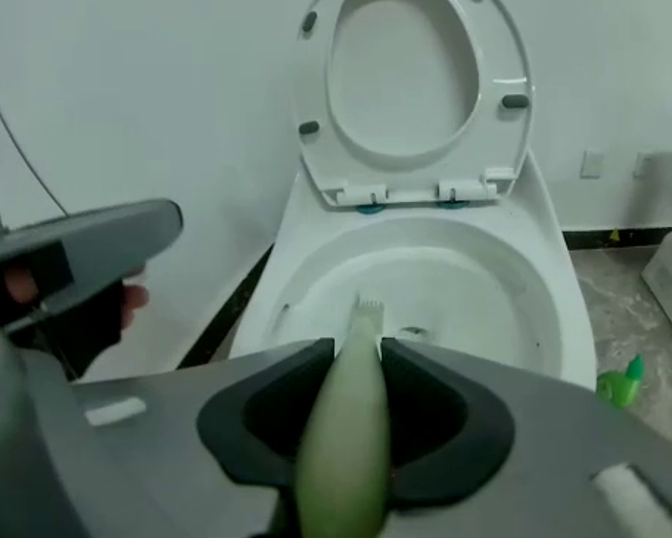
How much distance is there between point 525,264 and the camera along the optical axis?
208mm

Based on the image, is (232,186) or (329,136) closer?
(329,136)

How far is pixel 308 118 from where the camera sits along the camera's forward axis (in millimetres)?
306

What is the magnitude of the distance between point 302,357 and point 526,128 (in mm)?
359

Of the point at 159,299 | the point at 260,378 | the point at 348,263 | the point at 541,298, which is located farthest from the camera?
the point at 159,299

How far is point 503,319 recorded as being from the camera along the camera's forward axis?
241 mm

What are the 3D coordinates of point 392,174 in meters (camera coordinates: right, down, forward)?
(0.087, -0.144, 0.312)

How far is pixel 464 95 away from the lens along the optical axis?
21.4cm

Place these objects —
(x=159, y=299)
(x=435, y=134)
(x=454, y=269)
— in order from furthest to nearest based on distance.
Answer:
(x=159, y=299), (x=454, y=269), (x=435, y=134)

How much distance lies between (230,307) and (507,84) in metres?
0.965

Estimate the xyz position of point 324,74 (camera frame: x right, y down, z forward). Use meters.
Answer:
(-0.024, -0.293, 0.260)

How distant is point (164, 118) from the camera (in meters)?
0.478

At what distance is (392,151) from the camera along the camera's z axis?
29.2cm

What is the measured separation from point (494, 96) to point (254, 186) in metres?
0.856

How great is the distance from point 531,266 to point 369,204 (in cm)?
25.2

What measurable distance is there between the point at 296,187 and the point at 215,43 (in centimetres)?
72.2

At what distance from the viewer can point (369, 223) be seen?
1.136 ft

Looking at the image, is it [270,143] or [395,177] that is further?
[270,143]

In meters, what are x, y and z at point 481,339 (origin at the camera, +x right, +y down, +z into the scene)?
(0.183, 0.098, 0.252)

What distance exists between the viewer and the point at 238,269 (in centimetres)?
85.0

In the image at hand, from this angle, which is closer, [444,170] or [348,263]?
[444,170]

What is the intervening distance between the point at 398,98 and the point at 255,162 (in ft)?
2.188

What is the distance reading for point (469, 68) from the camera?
188 mm
